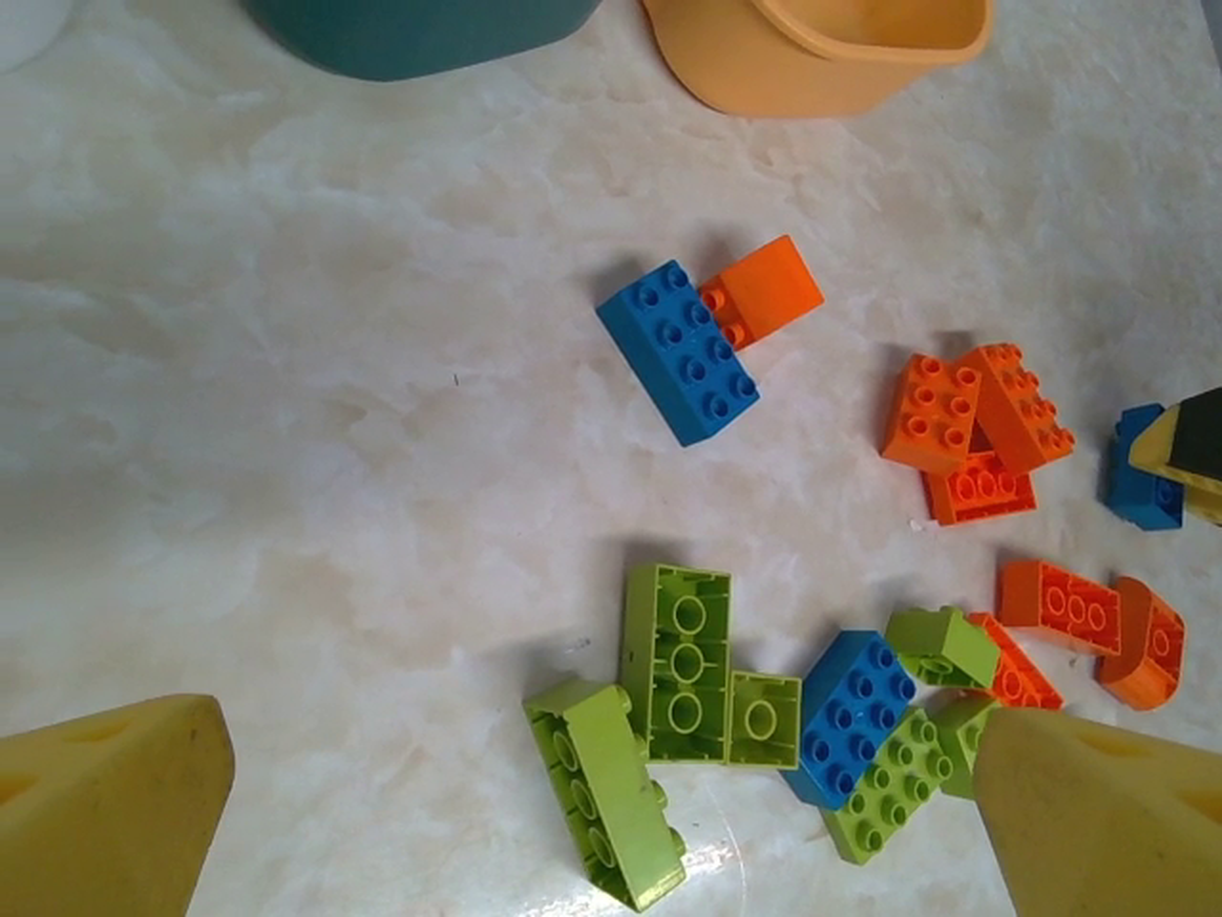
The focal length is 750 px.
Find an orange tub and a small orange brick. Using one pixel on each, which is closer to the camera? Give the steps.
Orange tub: at (757, 58), depth ≈ 29.6 cm
Small orange brick: at (936, 396), depth ≈ 33.5 cm
Compare the depths: 29.6 < 33.5
Closer to the camera: orange tub
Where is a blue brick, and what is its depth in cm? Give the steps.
Pixel: (659, 323)
Edge pixels: (635, 284), (725, 425)
Size in the image = √((725 − 635)² + (425 − 284)²) = 167 px
Real size ≈ 6.1 cm
Distance = focal length × real size ÷ size in the image = 750 × 6.1 ÷ 167 = 27.4 cm
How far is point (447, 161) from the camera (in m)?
0.271
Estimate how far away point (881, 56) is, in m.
0.294
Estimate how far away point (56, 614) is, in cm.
19.3
